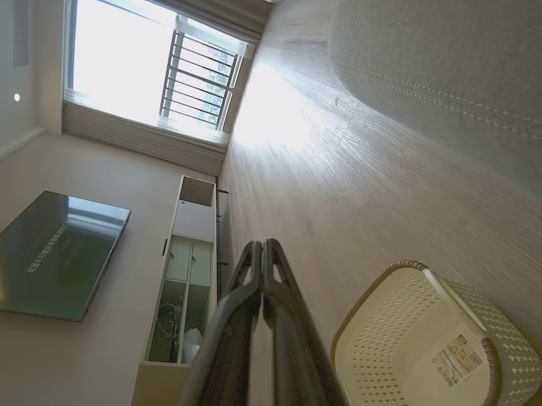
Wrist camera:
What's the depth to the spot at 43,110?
2903 millimetres
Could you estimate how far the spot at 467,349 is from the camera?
457 millimetres
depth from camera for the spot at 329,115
1122 millimetres
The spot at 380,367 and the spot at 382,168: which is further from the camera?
The spot at 382,168
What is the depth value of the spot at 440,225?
567 millimetres
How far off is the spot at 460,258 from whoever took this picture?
511 millimetres
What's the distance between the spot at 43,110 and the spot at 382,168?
3611 millimetres
